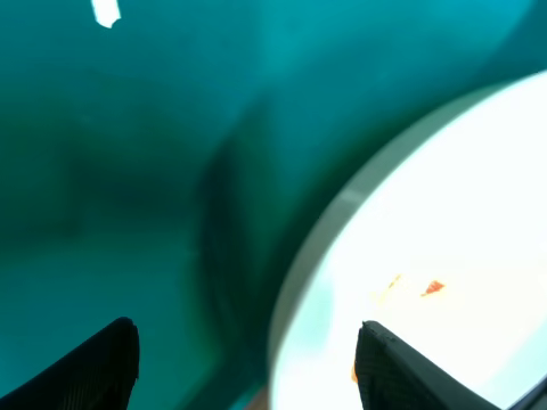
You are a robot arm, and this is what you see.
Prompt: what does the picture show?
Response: A close view of part of a round white dish with small orange marks or scraps on it, against a teal surface, with two dark gripper tips at the bottom.

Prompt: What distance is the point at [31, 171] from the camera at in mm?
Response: That's 101 mm.

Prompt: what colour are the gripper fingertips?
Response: They're black.

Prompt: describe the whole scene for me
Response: A round white dish, probably a plate, is on the right, cut off by the frame, with a few small orange bits on it. The rest of the view is a smooth teal surface with a shadow beside the dish and a small white patch near the top left. Two dark gripper fingertips poke in from the bottom edge.

